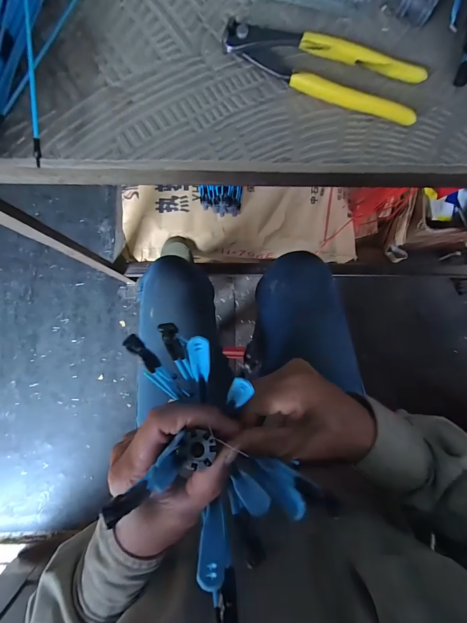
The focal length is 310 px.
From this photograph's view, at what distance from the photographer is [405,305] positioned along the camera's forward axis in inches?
41.37

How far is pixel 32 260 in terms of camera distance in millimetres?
966

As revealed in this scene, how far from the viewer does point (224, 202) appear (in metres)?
0.739

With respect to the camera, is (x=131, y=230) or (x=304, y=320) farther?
(x=131, y=230)

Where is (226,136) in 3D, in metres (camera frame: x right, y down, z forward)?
(-0.006, -0.144, 0.256)

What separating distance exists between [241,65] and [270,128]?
0.059 m

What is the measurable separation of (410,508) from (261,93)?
354 mm

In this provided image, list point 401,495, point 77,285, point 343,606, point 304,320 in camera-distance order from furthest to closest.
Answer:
point 77,285, point 304,320, point 401,495, point 343,606

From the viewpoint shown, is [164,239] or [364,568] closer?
[364,568]

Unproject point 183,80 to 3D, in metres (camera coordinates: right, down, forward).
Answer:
(-0.041, -0.191, 0.257)

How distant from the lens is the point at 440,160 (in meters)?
0.265

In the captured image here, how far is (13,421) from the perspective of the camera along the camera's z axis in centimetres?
94.1

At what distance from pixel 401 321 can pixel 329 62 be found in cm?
96.6

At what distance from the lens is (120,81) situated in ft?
0.833

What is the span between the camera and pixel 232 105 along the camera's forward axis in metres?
0.258

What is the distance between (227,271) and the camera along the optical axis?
989 millimetres

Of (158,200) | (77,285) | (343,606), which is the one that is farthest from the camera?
(77,285)

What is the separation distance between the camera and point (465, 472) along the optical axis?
24.2cm

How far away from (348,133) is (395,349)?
972mm

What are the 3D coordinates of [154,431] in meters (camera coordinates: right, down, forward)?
(-0.048, 0.073, 0.189)

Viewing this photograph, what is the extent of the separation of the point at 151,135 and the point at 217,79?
2.89 inches

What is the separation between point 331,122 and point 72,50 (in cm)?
22.0
